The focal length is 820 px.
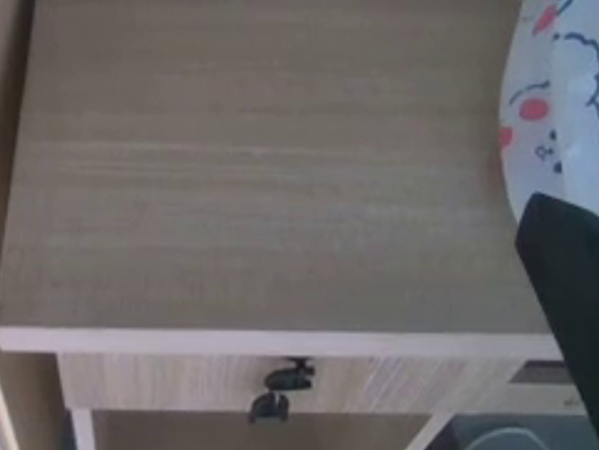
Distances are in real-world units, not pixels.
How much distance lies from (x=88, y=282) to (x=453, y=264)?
208 millimetres

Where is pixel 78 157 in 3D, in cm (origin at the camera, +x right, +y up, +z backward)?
(-13.7, 4.1, -50.1)

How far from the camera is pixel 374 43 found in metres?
0.607

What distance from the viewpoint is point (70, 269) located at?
453 millimetres

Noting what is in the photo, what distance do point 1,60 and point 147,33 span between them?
104 millimetres

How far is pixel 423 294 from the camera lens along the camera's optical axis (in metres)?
0.486

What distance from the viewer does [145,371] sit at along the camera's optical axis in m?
0.509

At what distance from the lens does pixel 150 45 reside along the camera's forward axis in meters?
0.569

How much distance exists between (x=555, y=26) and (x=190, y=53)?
223mm

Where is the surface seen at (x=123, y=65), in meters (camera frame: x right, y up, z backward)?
(-0.119, 0.106, -0.553)

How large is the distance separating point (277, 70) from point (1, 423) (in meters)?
0.360

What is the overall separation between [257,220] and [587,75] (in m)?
0.193

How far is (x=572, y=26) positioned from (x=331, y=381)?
25.1 cm

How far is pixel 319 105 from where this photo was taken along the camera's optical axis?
56.2 cm

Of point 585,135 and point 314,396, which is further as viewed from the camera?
point 314,396

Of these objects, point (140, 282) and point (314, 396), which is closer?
point (140, 282)

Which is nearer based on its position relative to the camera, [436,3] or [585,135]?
[585,135]

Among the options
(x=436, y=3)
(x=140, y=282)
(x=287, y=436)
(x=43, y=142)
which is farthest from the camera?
(x=287, y=436)

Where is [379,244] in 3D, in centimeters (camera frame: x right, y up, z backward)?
(4.3, -1.3, -50.2)

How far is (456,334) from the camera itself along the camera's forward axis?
474mm

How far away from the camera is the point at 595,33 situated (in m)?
0.496

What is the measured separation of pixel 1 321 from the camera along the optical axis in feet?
1.408

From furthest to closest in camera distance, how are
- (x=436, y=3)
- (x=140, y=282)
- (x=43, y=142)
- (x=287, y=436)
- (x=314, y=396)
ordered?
1. (x=287, y=436)
2. (x=436, y=3)
3. (x=314, y=396)
4. (x=43, y=142)
5. (x=140, y=282)
